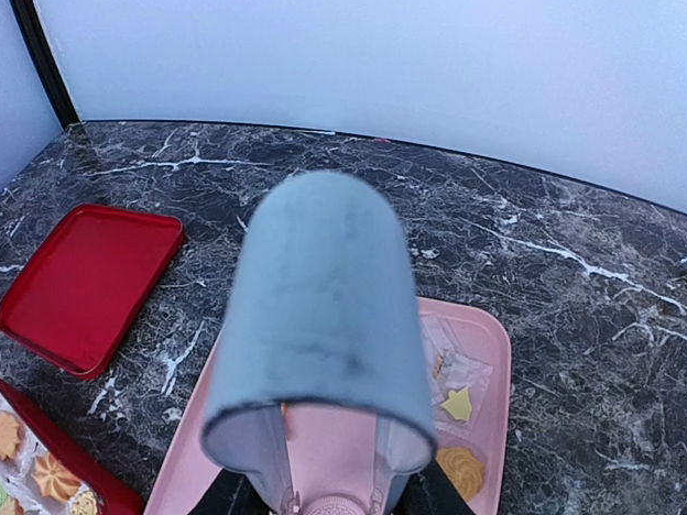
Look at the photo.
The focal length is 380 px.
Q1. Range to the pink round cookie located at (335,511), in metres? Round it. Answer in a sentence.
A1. The pink round cookie located at (335,511) has a depth from the camera of 0.20 metres.

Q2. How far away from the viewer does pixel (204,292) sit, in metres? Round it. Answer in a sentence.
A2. The camera sees pixel (204,292) at a depth of 0.32 metres.

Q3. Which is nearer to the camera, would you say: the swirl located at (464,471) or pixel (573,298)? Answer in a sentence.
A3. Between the swirl located at (464,471) and pixel (573,298), the one more in the foreground is the swirl located at (464,471).

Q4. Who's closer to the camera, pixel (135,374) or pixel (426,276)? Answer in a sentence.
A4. Of the two, pixel (135,374) and pixel (426,276), the one nearest the camera is pixel (135,374).

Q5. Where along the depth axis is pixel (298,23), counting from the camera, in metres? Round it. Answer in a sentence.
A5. From the viewpoint of this photo, pixel (298,23) is 0.39 metres away.

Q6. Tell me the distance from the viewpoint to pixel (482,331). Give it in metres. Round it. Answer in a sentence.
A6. The depth of pixel (482,331) is 0.28 metres.

